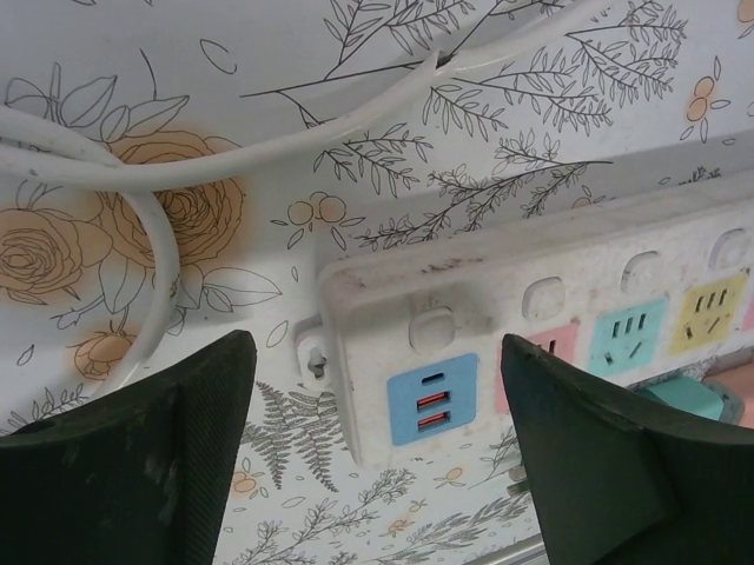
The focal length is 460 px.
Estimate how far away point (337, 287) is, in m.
0.141
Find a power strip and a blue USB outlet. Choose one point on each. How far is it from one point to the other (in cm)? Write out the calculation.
Power strip: pixel (632, 287), depth ≈ 16.9 cm
Blue USB outlet: pixel (430, 399), depth ≈ 16.7 cm
Offset across the image ≈ 8.5 cm
Depth offset = 16.9 − 16.7 = 0.2 cm
Total distance = √(offset across the image² + depth offset²) = √(8.5² + 0.2²) = 8.5 cm
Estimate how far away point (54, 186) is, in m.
0.124
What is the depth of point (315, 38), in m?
0.128
